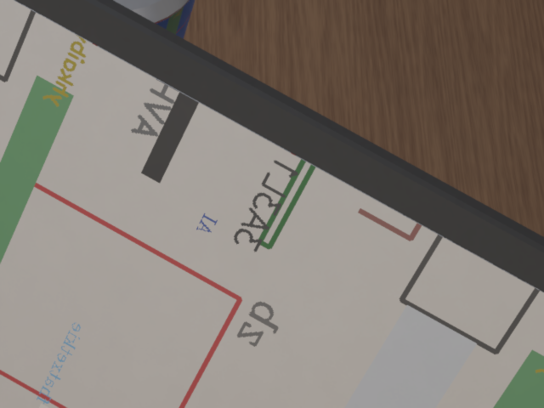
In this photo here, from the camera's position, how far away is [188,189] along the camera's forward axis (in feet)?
0.913

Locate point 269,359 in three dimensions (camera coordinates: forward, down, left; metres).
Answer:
(0.288, 0.037, 0.001)

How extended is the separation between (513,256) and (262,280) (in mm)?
58

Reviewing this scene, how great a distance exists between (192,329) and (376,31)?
289mm

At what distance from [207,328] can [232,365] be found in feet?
0.036

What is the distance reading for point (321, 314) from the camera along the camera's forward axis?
11.06 inches

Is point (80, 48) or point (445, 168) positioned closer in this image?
point (80, 48)

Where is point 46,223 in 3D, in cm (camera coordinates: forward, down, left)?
(28.9, 0.5, 5.4)

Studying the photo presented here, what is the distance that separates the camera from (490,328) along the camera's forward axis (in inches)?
10.74

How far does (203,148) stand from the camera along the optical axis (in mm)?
274

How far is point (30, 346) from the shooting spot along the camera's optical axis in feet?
0.988

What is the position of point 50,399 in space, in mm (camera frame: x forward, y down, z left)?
(305, 49, 56)

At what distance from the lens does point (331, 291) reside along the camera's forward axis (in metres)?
0.278

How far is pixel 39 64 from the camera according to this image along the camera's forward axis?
277mm

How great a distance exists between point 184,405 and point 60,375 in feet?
0.107

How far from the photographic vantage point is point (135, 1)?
14.83 inches

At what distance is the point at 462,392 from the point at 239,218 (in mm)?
65

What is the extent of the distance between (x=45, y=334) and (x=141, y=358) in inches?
0.99

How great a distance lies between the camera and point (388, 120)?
52.3 cm

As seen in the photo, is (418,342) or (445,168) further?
(445,168)
